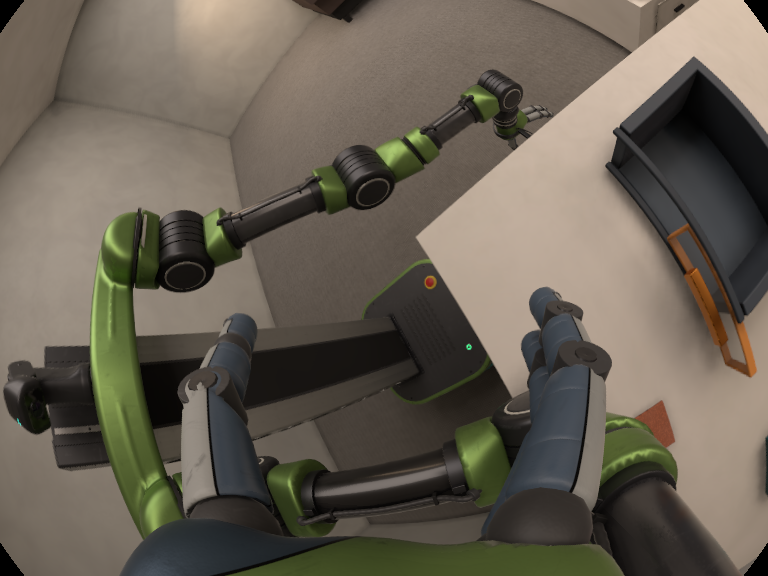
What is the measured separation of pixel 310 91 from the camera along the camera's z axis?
1.941m

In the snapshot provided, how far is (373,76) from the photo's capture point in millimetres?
1519

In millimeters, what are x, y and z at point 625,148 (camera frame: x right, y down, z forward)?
(247, -143, 182)

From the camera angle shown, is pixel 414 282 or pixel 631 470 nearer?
pixel 631 470

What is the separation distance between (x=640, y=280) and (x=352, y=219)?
148.5cm

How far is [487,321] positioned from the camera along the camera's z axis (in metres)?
0.340

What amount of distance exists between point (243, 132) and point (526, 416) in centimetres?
374.2

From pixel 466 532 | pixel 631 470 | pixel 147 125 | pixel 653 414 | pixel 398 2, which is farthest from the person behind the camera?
pixel 147 125

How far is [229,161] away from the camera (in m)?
2.786

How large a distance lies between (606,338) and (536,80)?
4.371ft

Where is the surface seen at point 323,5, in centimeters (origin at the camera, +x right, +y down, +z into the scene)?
(-51.9, -242.4, 145.4)

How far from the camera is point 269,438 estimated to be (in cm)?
145.9

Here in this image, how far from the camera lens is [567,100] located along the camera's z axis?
84.9 cm

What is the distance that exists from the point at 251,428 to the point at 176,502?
28.9 centimetres

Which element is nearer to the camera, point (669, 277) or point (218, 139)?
point (669, 277)

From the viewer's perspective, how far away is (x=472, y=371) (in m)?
0.885

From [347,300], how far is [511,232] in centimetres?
132.1

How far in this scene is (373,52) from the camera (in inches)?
60.22

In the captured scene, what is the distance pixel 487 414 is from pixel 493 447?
1024 mm

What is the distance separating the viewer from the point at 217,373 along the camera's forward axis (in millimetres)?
79

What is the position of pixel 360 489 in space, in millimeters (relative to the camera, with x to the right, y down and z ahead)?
(-25, 211, 237)

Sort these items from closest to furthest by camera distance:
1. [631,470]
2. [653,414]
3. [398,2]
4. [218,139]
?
[631,470], [653,414], [398,2], [218,139]

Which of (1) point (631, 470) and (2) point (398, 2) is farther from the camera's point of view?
(2) point (398, 2)
